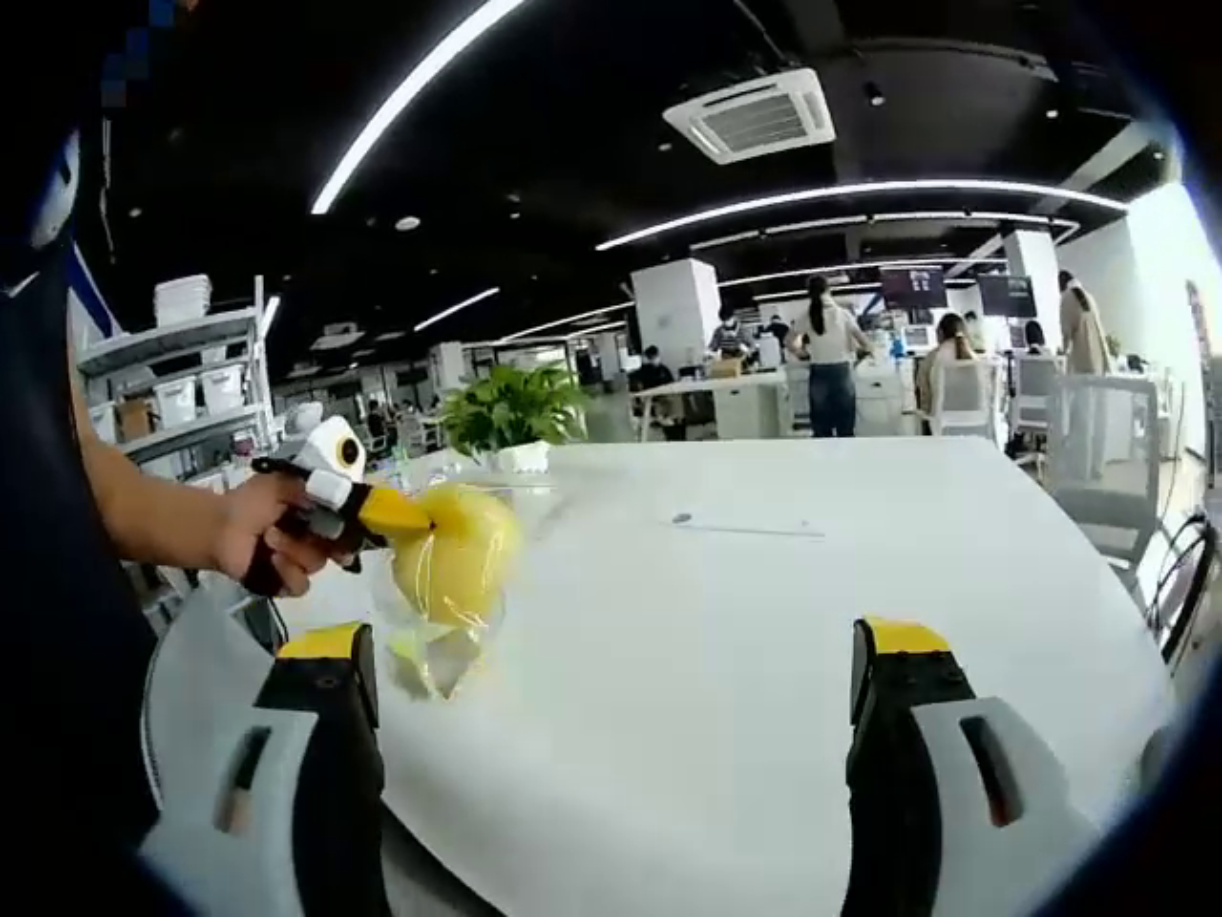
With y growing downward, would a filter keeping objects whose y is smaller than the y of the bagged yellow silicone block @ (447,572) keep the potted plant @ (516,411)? yes
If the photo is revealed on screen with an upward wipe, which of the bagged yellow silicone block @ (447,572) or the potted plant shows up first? the bagged yellow silicone block
